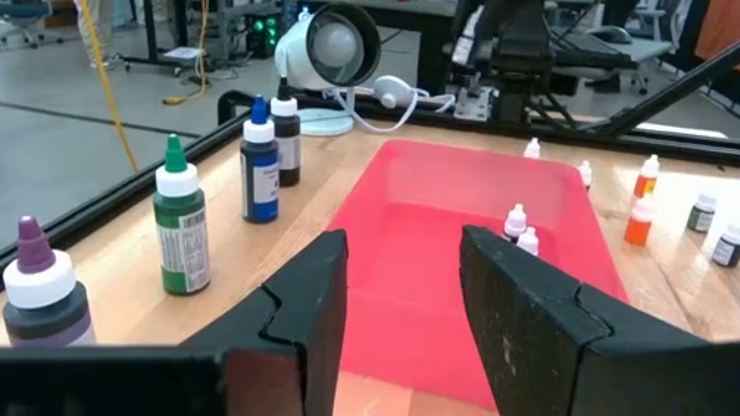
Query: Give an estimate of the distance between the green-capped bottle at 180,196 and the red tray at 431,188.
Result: 24.5 centimeters.
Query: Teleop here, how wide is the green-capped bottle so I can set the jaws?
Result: 3.2 centimeters.
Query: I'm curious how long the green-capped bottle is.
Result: 11.6 centimeters.
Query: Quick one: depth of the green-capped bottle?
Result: 31.9 centimeters.
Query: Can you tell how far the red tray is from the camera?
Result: 47.0 centimeters.
